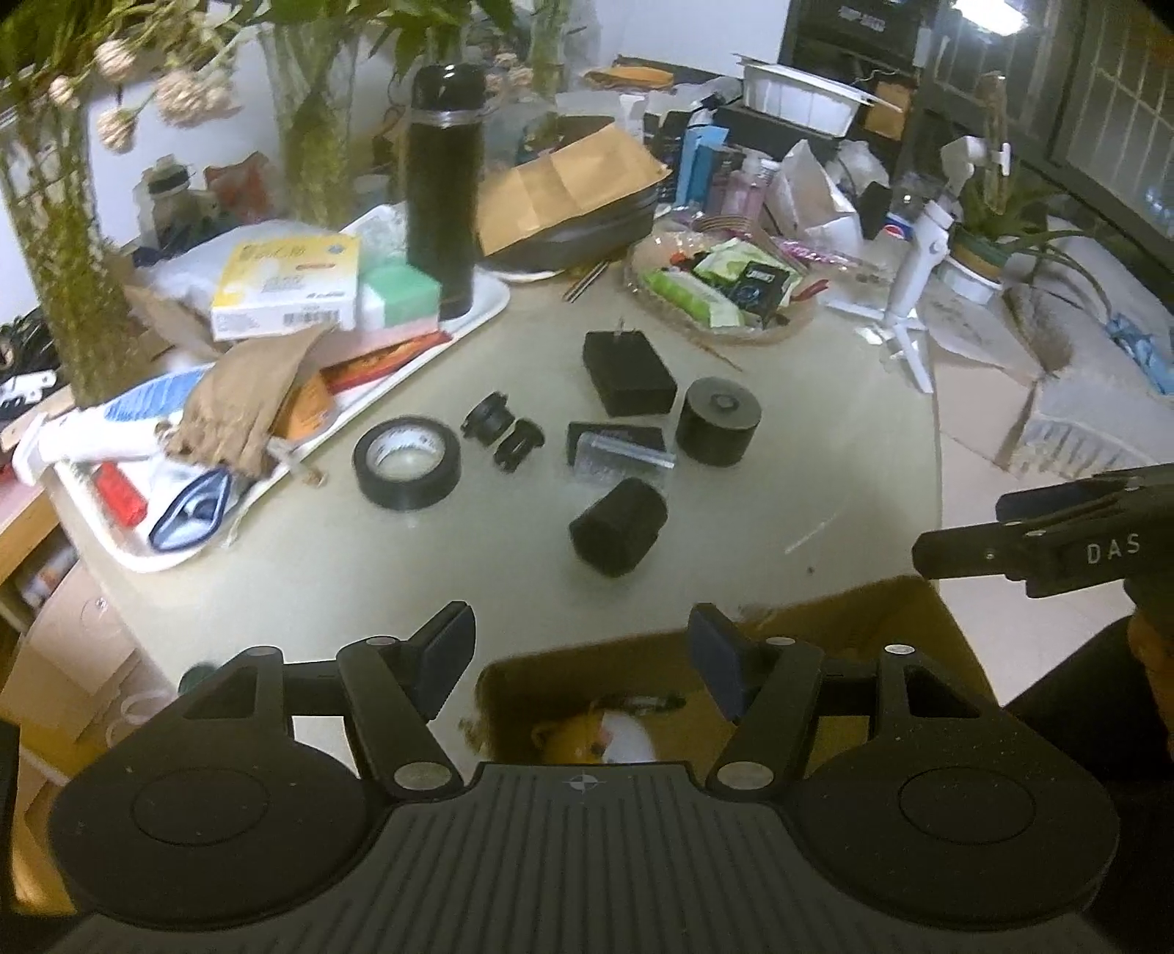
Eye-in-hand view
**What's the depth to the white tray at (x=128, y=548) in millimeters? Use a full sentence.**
As far as I can tell, the white tray at (x=128, y=548) is 259 mm from the camera.

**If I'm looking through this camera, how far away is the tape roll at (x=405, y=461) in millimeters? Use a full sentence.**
The range from the camera to the tape roll at (x=405, y=461) is 366 mm.

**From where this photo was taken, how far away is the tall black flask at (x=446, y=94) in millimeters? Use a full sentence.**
The camera depth at the tall black flask at (x=446, y=94) is 335 mm.

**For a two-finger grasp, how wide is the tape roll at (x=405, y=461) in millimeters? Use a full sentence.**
The breadth of the tape roll at (x=405, y=461) is about 70 mm.

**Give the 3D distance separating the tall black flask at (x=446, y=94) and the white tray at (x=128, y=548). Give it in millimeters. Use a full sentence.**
From the tall black flask at (x=446, y=94) to the white tray at (x=128, y=548) it is 400 mm.

